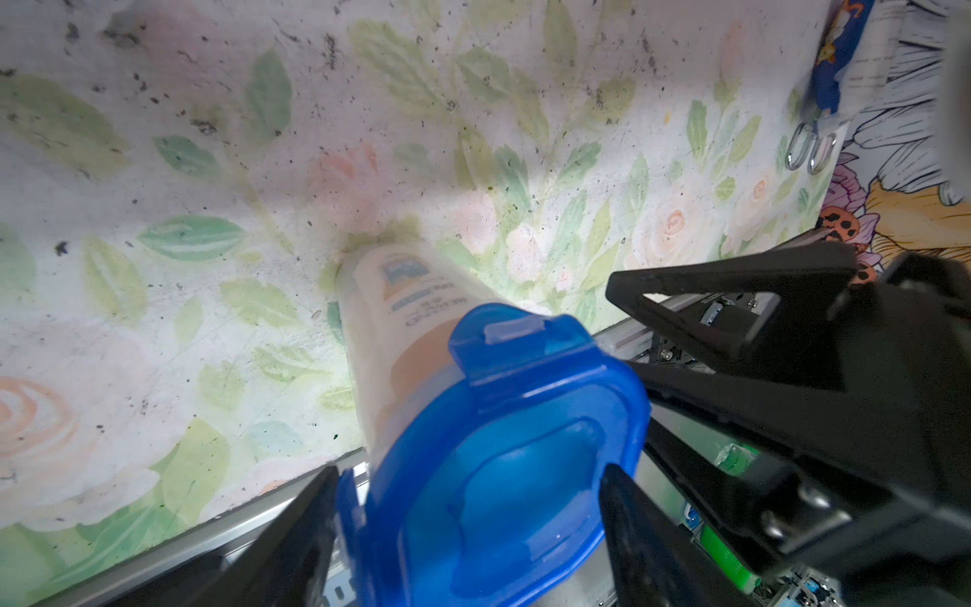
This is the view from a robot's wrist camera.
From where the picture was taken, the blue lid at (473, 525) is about nine centimetres away.
